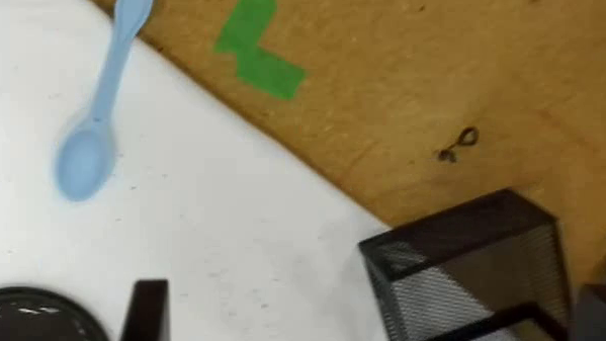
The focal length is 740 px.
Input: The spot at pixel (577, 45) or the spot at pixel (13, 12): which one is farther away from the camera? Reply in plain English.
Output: The spot at pixel (577, 45) lies farther out.
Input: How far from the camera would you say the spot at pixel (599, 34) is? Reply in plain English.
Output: I'd estimate 500 mm.
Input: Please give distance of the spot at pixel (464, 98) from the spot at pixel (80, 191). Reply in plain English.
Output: That's roughly 254 mm.
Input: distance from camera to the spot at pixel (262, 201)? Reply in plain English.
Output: Approximately 485 mm.
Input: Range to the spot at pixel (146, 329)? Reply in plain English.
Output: About 130 mm from the camera.
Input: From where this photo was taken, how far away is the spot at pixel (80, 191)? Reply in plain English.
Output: I'd estimate 458 mm.
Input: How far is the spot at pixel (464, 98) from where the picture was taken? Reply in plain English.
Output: 495 mm.
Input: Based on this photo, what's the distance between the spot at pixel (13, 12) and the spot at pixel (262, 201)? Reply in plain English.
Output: That's roughly 190 mm.
